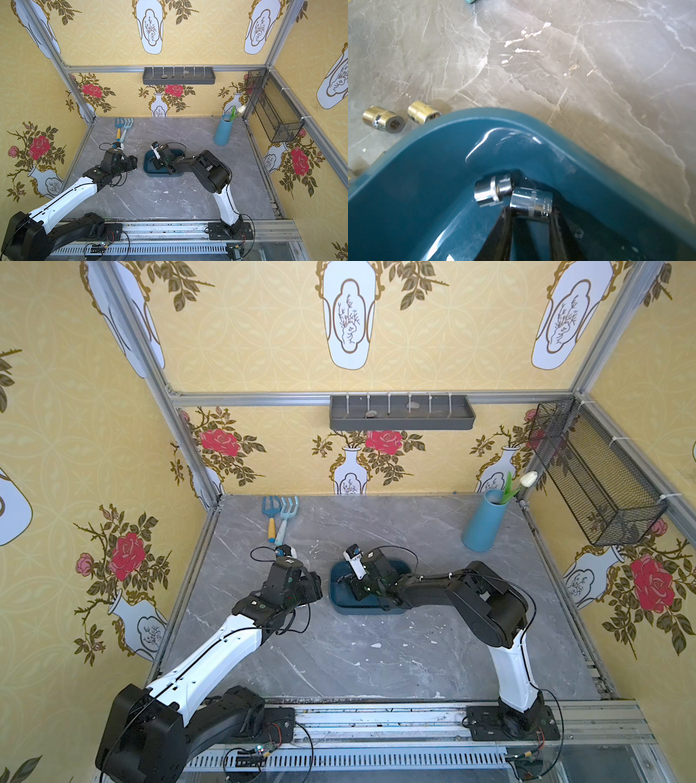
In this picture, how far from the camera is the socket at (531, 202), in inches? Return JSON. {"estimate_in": 3.6}
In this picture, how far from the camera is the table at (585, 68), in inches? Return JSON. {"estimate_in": 5.7}
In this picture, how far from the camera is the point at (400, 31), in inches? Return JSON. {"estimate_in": 8.6}
